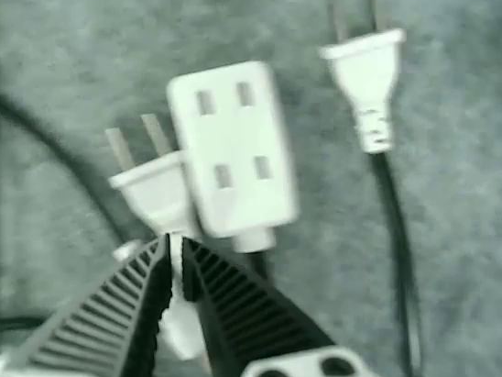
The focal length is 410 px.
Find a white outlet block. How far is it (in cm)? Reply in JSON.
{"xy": [225, 107], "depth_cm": 11.6}
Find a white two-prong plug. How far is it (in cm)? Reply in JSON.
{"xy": [364, 63], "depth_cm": 13.0}
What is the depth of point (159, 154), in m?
0.134
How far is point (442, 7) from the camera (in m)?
0.129
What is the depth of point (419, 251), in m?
0.145
